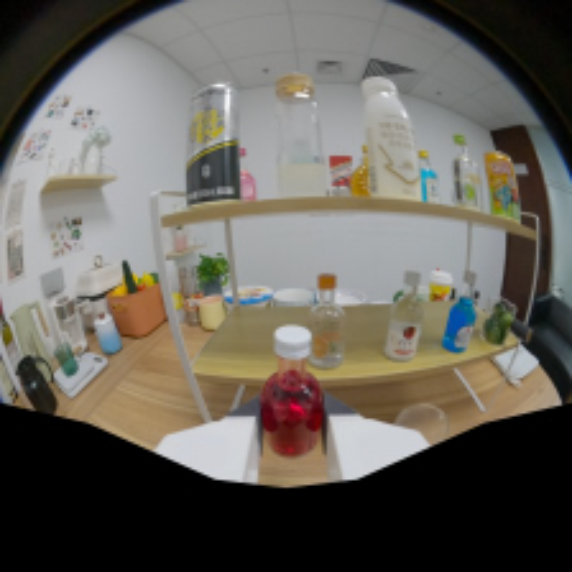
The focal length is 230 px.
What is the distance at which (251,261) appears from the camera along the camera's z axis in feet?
6.680

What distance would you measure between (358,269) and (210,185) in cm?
194.4

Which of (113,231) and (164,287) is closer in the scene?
(164,287)

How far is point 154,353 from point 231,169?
1.798 ft

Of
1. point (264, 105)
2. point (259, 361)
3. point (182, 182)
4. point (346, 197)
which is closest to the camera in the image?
point (346, 197)

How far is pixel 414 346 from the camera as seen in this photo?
0.209 metres

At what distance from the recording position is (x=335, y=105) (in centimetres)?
152.8

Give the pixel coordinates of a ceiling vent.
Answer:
(384, 67)

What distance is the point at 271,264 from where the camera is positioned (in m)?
2.027

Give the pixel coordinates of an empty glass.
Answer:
[420,420]

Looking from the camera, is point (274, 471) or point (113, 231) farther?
point (113, 231)

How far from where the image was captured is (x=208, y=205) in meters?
0.179

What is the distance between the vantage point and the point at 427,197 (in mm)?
249

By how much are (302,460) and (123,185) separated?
4.246ft

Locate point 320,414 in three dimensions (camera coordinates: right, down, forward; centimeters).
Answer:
(1.8, 6.8, 10.4)

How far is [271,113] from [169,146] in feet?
3.411

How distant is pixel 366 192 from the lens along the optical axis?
0.878 feet

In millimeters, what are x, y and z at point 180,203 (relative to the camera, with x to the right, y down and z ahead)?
(-747, -596, 1365)

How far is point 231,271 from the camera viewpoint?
385 millimetres
